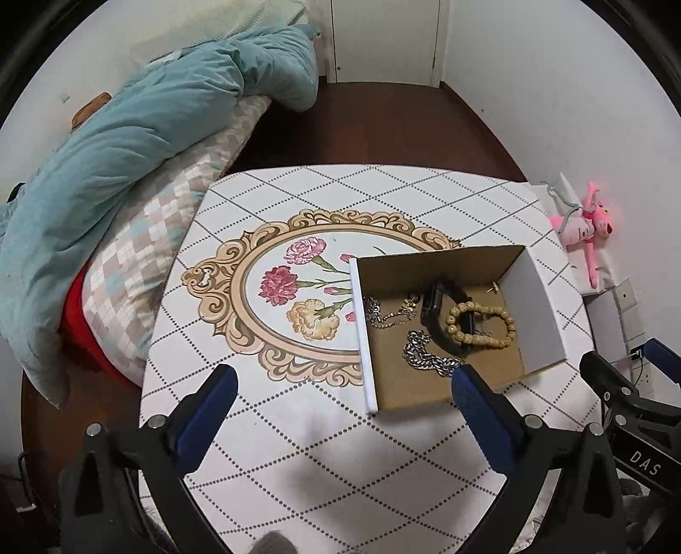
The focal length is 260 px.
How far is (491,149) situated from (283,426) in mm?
1570

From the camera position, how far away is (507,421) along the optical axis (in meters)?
0.065

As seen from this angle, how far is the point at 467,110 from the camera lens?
129.3 cm

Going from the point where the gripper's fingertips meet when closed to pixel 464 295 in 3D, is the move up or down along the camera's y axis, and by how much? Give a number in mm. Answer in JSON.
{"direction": "up", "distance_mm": 29}

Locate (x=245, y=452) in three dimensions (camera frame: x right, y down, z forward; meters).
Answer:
(-0.091, 0.152, 0.197)

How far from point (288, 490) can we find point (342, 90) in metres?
2.128

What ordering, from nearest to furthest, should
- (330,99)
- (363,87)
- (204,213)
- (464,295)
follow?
1. (464,295)
2. (204,213)
3. (330,99)
4. (363,87)

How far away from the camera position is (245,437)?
0.671ft

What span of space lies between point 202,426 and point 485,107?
174.7 centimetres

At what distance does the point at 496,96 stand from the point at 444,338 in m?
1.494

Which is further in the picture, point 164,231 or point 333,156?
point 333,156

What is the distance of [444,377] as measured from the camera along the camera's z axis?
8.78 inches

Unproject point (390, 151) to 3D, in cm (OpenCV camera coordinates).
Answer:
(22.1, -64.2, 108.2)

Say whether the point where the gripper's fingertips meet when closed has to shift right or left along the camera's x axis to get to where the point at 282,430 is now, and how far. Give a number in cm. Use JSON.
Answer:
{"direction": "left", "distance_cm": 5.5}

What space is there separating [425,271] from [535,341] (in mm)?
134

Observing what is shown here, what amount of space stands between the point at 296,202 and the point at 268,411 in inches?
10.23

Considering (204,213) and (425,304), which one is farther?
(204,213)

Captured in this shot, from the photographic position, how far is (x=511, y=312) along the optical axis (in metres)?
0.243

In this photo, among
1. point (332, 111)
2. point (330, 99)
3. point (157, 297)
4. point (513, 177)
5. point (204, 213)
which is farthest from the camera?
point (330, 99)

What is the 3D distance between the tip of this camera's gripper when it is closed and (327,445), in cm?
12.6

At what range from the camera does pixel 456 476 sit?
0.587ft

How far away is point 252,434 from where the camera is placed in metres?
0.206

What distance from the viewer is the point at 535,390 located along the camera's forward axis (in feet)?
0.683

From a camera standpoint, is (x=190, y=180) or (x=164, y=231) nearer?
(x=164, y=231)

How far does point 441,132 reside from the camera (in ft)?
3.913

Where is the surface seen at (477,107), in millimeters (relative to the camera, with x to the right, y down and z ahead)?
(846, -1146, 1184)

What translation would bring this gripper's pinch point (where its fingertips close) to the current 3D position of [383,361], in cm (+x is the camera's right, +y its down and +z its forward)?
(3.8, 3.2, 10.5)
